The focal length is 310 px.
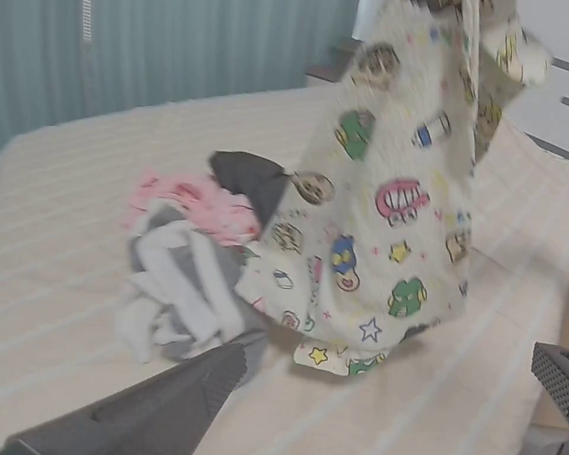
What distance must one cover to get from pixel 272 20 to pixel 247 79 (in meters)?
0.37

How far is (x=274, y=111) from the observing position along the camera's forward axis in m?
1.19

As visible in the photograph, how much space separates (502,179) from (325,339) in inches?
32.92

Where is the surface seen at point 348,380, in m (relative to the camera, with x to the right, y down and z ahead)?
(0.071, 0.196, 0.368)

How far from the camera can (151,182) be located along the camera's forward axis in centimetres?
69.6

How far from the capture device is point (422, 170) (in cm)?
23.4

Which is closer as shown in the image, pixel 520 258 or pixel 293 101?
pixel 520 258

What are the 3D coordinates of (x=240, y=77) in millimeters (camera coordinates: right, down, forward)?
(-290, -844, 1692)

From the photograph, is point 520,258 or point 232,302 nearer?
point 232,302

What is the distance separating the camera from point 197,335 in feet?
1.10

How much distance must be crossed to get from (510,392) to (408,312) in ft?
0.72

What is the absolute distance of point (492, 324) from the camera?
408 millimetres

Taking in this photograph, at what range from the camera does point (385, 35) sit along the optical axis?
0.21 metres

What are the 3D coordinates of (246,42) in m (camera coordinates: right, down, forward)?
(-0.266, -1.008, 1.579)

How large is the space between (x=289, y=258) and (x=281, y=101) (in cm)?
110.5

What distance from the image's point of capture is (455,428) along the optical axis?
0.30 metres

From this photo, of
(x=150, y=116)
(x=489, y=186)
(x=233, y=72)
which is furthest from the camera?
(x=233, y=72)

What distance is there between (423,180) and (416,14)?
0.14m

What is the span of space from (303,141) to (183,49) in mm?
947

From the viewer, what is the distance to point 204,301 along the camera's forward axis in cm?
35.8

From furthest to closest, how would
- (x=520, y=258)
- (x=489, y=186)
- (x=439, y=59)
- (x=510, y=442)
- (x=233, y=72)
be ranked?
(x=233, y=72)
(x=489, y=186)
(x=520, y=258)
(x=510, y=442)
(x=439, y=59)

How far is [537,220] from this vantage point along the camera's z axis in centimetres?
62.4
